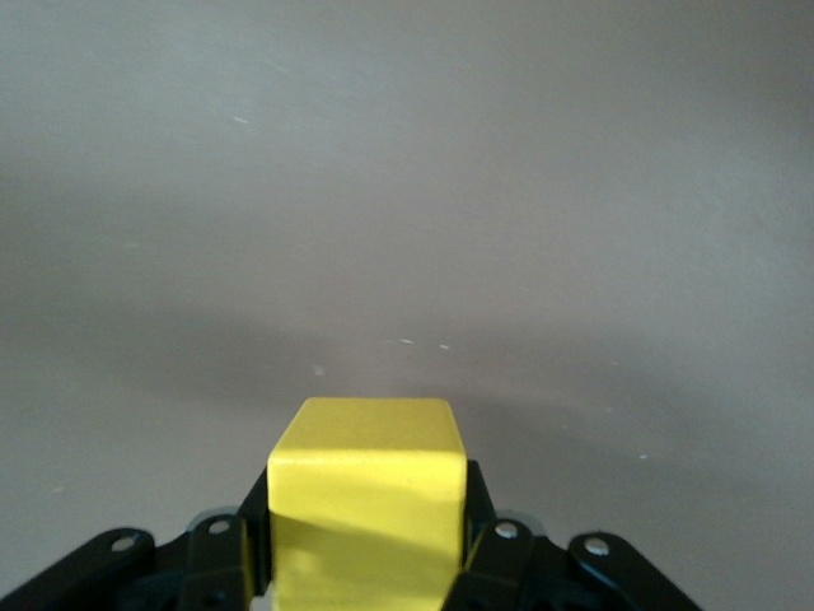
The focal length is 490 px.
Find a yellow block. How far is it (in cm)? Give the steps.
Location: (369, 471)
Endpoints: (270, 504), (462, 504)
Apparent size = 462 - 270 = 192 px
Real size ≈ 4.9 cm
Depth = focal length * real size / apparent size = 490 * 4.9 / 192 = 12.5 cm
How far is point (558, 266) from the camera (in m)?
0.265
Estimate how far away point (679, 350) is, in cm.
26.8
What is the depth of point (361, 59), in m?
0.253
